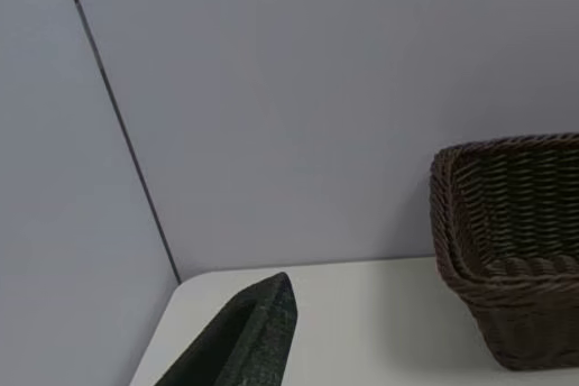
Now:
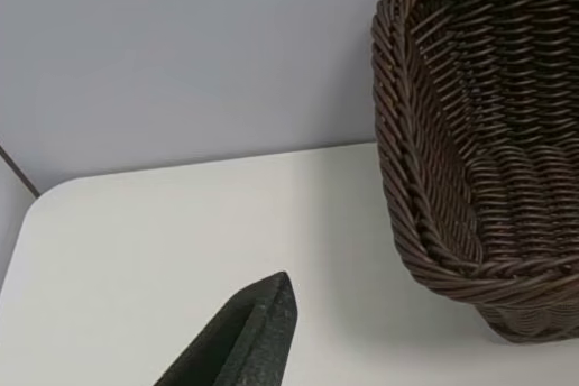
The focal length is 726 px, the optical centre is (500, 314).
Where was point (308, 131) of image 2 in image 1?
[378, 247]
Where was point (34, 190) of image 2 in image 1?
[178, 278]
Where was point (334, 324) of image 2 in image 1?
[382, 366]
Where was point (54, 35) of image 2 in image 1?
[225, 170]
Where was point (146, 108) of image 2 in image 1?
[270, 223]
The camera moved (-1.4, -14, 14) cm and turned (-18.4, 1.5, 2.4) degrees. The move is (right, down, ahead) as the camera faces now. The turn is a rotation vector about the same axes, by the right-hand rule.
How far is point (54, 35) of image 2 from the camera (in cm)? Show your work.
Same point in image 1: (225, 170)
Lens distortion: too large to triangulate
Estimated depth ≈ 36.9 cm
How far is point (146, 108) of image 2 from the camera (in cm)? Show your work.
Same point in image 1: (270, 223)
Lens distortion: small
Without the rotation = (270, 223) rotated by (18.4, -1.5, -2.4) degrees = (216, -23)
Shift in y = -23 − 108 = -131 px
Pixels from centre = -23 − 314 = -337 px
Depth = (focal length × move down − pixels from centre × move ahead) ÷ shift = (726 × (-14) − (-337) × 14) ÷ (-131) = (-10164 − (-4718)) ÷ (-131) = -5446 ÷ (-131) = 41.6 cm
